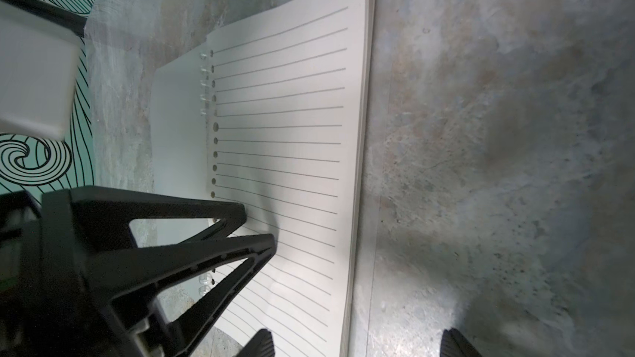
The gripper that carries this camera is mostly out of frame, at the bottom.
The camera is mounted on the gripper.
Would you say the lined notebook at pixel (287, 60) is less than 3 in from the gripper's fingertips? Return JSON. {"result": false}
